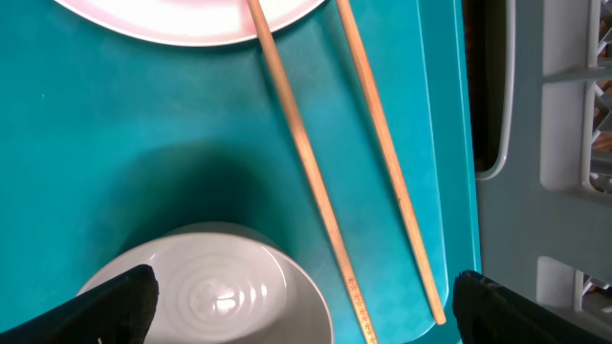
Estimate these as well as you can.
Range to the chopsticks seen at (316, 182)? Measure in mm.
161
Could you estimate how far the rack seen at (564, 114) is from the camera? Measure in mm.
136
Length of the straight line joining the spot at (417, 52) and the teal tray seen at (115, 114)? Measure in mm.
167
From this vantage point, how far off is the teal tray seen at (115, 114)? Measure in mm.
157
